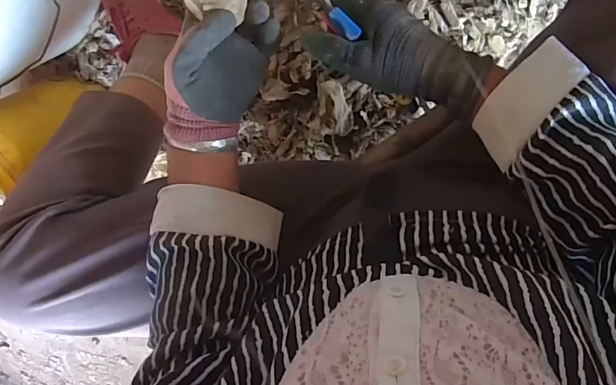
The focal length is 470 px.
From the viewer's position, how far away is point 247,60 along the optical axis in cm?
39.7

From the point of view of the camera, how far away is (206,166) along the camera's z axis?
0.41 m

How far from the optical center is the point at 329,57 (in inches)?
14.25

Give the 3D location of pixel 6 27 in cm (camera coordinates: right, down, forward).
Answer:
(-34.5, -18.4, 42.8)

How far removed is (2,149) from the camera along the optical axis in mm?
476

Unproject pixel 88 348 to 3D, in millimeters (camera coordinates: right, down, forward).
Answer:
(-598, 456, 1150)

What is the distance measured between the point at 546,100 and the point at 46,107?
0.64m

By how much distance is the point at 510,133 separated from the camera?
32.2 cm

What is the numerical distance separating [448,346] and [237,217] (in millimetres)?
223

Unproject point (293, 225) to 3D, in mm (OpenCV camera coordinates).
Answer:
(-14, 32, 455)

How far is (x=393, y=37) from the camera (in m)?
0.34

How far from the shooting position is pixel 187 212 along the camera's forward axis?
15.24 inches

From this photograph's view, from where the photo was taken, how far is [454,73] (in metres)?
0.33

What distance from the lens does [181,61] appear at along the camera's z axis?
1.144 ft
